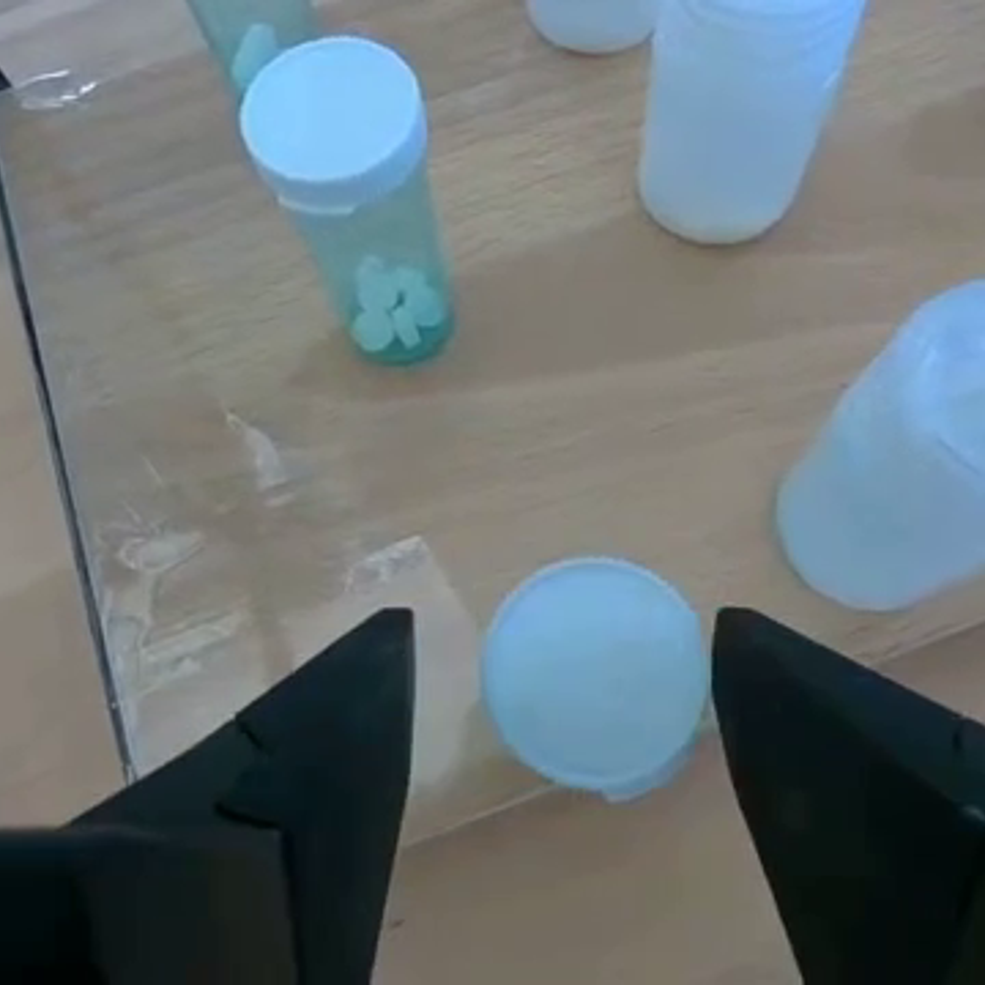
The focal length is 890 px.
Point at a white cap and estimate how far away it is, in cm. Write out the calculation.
Position in the image: (335, 113)
Edge pixels: (254, 163), (416, 82)
Span in the image = √((416 − 254)² + (163 − 82)²) = 181 px
Actual span ≈ 2.6 cm
Depth = focal length × actual span ÷ span in the image = 890 × 2.6 ÷ 181 = 12.8 cm
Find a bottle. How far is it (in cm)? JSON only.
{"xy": [748, 53], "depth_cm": 13.9}
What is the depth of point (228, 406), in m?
0.18
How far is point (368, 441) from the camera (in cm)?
17.7
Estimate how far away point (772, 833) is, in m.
0.09
